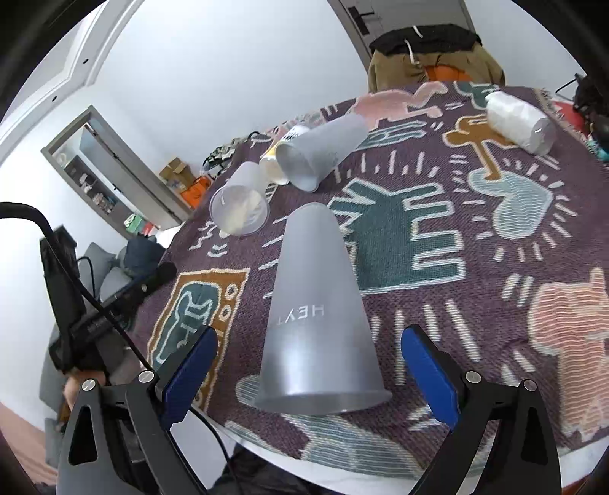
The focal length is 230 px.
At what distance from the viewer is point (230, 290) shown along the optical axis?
29.6cm

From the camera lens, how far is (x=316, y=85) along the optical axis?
1354 millimetres

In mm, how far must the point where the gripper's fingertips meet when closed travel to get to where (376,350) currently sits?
78

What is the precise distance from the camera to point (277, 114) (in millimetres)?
1617

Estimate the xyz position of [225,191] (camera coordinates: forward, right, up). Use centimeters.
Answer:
(30.0, -11.3, 9.8)

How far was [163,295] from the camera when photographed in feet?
1.221

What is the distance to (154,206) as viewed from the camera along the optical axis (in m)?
2.591

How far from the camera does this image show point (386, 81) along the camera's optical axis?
727 millimetres

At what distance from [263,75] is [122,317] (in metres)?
1.874

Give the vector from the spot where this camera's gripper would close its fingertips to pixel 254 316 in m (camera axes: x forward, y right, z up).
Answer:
(0.124, -0.061, -0.024)

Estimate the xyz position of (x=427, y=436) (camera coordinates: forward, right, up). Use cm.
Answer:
(11.4, 8.4, -12.2)

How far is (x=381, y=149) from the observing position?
328 mm

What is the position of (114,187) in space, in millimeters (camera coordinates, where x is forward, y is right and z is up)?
(2427, -2819, 1081)

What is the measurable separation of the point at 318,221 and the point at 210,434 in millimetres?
249

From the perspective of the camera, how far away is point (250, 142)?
0.572 metres

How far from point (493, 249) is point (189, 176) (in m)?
2.805

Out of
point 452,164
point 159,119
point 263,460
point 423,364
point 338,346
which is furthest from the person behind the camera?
point 159,119

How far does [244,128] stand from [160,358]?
200.8 cm

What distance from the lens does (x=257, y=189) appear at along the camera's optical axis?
320 millimetres

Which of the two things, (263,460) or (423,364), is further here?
(263,460)

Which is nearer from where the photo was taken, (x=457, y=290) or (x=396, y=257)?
(x=457, y=290)

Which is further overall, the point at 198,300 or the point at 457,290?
the point at 198,300

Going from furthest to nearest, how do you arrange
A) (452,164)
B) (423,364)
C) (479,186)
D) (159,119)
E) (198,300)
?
(159,119), (198,300), (452,164), (479,186), (423,364)

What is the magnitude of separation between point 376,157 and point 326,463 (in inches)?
14.78

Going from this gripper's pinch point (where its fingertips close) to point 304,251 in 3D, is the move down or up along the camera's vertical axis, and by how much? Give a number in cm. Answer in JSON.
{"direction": "up", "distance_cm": 4.4}

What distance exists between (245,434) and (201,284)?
23.4 cm

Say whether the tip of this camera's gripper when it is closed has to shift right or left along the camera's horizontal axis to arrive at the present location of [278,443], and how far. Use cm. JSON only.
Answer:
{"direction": "left", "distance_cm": 2.6}
